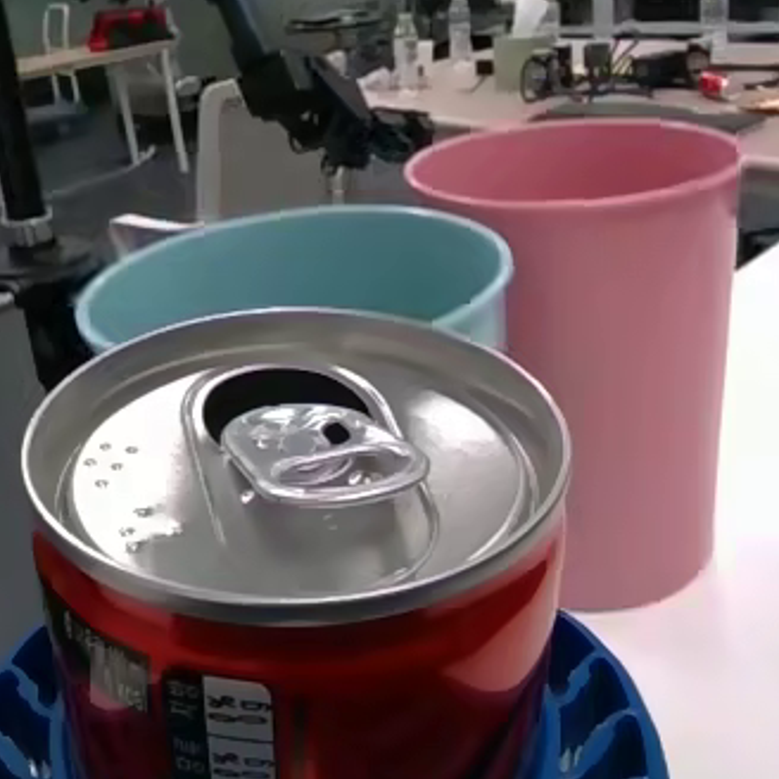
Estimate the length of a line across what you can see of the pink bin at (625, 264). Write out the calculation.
Real size ≈ 24.8 cm
Edge pixels: (558, 124), (712, 545)
Size in pixels = √((712 − 558)² + (545 − 124)²) = 448 px
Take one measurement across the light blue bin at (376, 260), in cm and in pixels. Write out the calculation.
Real size ≈ 16.3 cm
Edge pixels: (95, 279), (509, 277)
Size in pixels = √((509 − 95)² + (279 − 277)²) = 414 px
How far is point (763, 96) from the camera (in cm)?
190.5
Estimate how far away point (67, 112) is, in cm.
666.6
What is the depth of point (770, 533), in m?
0.518
